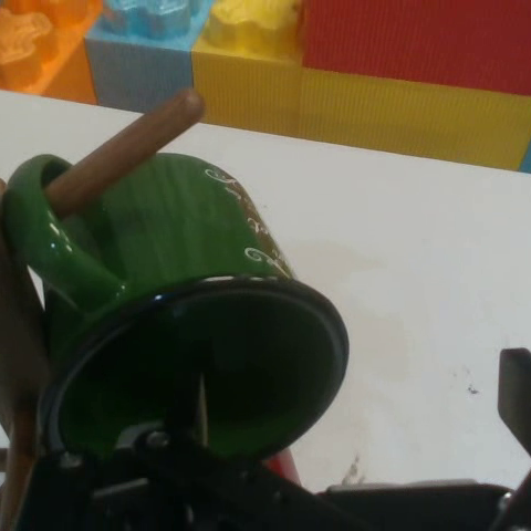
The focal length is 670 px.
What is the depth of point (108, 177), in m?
0.17
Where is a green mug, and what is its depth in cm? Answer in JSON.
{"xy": [168, 281], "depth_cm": 17.4}
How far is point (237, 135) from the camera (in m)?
0.62
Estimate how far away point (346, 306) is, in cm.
49.7
